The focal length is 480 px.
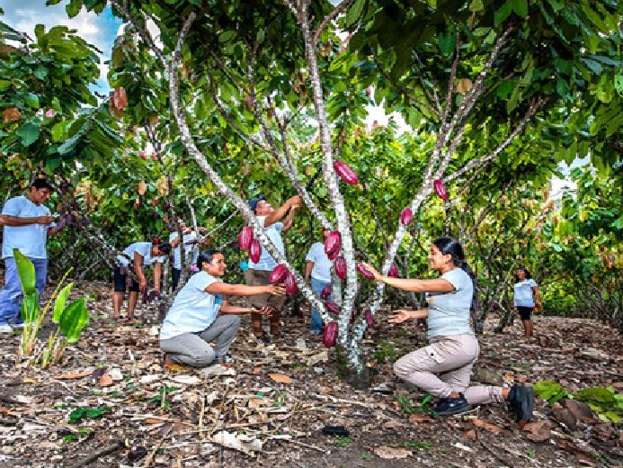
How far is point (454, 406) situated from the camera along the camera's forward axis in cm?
298

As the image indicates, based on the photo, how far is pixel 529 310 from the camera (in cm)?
637

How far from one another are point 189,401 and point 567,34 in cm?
295

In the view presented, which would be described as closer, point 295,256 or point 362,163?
point 362,163

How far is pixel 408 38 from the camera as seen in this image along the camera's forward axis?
253 centimetres

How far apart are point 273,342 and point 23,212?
262cm

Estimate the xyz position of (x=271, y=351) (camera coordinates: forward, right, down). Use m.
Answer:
(4.28, -0.36, 1.05)

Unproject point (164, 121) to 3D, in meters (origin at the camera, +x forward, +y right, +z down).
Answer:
(4.53, -1.40, -1.07)

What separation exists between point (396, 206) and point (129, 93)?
12.7ft

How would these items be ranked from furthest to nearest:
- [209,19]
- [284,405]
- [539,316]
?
[539,316], [209,19], [284,405]

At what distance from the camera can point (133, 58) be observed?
3690 mm

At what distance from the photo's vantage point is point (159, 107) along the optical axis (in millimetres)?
4179

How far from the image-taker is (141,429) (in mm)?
2507

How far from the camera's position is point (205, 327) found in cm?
363

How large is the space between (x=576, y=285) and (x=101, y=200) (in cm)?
812

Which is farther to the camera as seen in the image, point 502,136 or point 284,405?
point 502,136

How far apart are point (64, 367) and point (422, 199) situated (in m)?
2.79

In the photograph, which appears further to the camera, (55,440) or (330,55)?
(330,55)

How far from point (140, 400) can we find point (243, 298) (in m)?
5.22

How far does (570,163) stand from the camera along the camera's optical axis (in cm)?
401

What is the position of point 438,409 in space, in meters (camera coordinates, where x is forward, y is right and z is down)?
(3.00, 0.79, 1.09)

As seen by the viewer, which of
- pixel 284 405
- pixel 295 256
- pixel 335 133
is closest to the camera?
pixel 284 405

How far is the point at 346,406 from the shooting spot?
2.95 m
